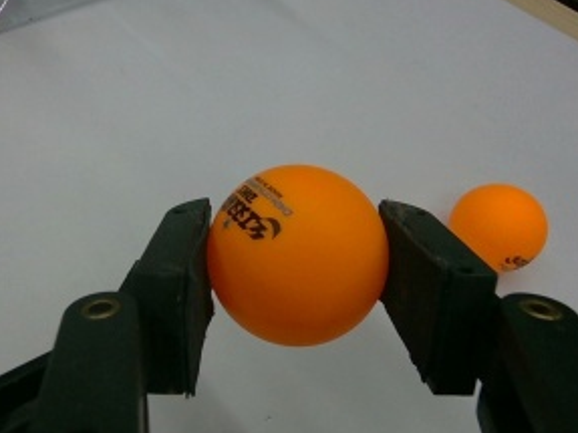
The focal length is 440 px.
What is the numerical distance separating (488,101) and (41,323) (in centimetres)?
28.1

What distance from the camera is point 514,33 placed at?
33.9cm

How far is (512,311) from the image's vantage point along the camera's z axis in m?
0.07

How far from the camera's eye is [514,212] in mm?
189

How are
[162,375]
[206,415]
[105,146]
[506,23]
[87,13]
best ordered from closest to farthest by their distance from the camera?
[162,375] < [206,415] < [105,146] < [87,13] < [506,23]

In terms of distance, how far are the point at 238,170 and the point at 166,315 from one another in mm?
161

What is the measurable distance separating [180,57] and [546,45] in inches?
10.65

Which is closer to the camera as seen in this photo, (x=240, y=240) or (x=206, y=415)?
(x=240, y=240)

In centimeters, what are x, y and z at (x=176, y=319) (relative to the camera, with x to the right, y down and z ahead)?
(-1.8, 1.6, 6.7)

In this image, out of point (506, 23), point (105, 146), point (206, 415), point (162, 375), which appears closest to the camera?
point (162, 375)

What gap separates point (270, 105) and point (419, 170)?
3.58 inches

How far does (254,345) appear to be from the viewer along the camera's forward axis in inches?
6.93

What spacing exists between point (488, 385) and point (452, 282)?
17 millimetres

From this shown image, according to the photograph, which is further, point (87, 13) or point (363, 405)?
point (87, 13)

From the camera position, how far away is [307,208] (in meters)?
0.07

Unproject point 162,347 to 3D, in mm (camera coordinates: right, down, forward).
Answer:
(-20, 20, 67)

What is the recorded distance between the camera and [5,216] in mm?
185

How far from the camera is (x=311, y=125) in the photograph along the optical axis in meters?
0.25

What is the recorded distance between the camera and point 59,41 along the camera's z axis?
250mm

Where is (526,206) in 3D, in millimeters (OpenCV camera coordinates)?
(99, -4, 191)

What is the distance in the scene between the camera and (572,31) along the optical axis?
39.5cm

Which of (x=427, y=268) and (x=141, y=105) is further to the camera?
(x=141, y=105)

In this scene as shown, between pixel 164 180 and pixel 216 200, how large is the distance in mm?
28
